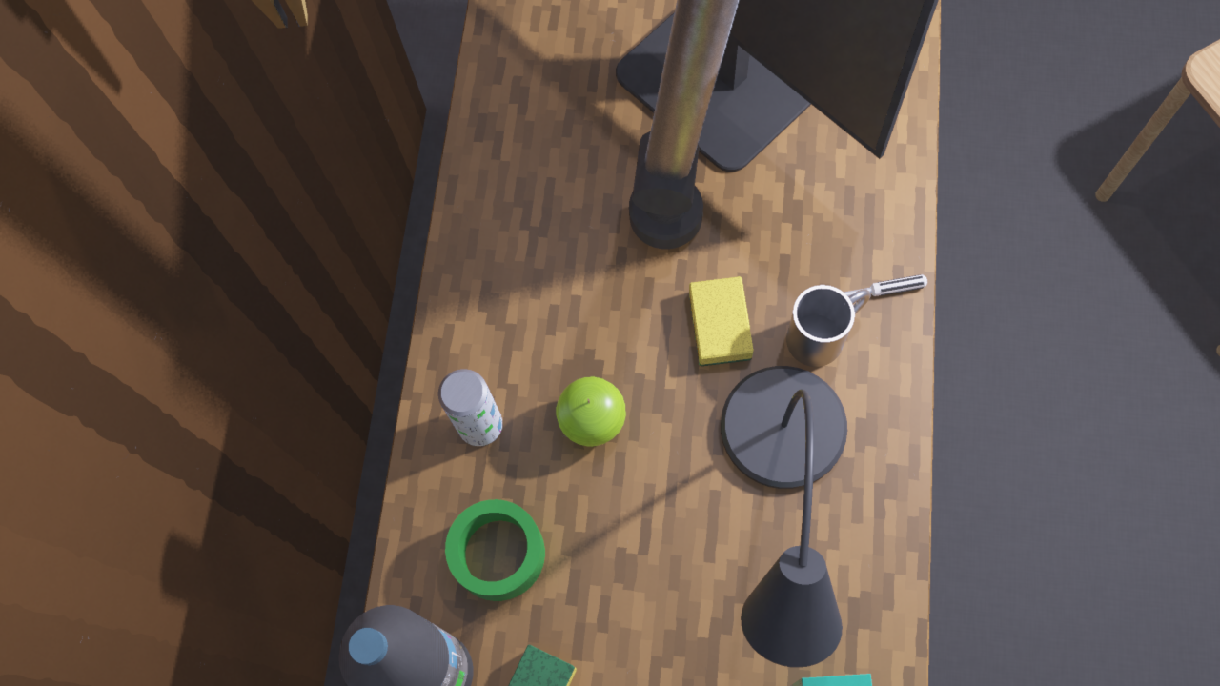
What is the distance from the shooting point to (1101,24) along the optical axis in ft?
8.318

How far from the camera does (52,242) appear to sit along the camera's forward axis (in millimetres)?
1147

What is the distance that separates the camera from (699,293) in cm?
141.8

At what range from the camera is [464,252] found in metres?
1.482

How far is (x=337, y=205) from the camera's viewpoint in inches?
78.78

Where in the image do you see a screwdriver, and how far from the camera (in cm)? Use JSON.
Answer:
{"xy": [895, 286], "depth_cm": 142.5}

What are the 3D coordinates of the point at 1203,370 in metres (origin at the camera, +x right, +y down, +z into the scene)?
(1.124, 0.051, 2.275)

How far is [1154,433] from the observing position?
7.343 feet

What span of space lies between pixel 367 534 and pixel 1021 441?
4.051ft

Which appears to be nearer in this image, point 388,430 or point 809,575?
point 809,575

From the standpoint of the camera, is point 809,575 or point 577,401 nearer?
point 809,575

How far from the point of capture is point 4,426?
1093 mm

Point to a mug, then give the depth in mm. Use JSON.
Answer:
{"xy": [823, 322], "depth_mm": 1426}

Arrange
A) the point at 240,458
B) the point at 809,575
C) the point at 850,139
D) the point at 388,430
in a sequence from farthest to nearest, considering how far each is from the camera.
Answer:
the point at 388,430, the point at 240,458, the point at 850,139, the point at 809,575

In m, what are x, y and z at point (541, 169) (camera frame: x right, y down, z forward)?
(-0.086, -0.220, 1.516)

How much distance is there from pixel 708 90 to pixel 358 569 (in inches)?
53.81

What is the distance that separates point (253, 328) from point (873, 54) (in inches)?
36.71

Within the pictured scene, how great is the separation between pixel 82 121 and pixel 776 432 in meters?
0.800

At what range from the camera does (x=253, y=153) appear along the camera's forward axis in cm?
162.0
